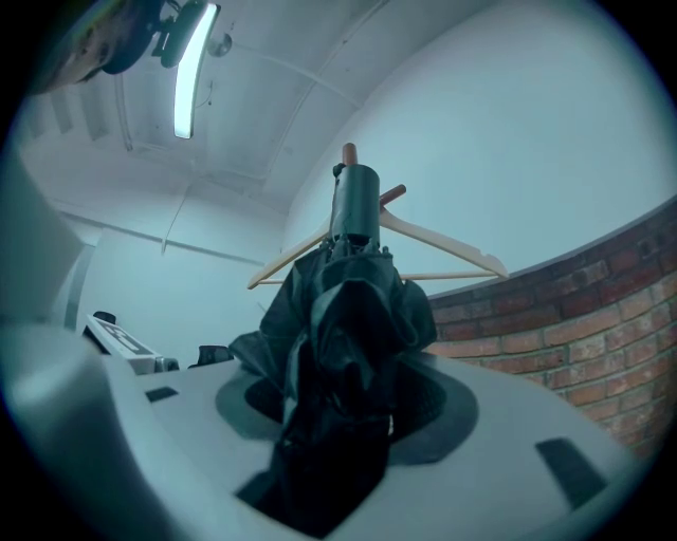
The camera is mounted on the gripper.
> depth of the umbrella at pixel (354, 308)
roughly 0.071 m
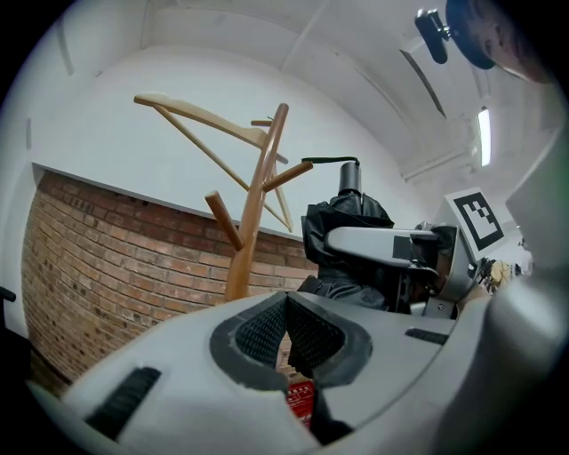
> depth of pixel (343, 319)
roughly 0.064 m
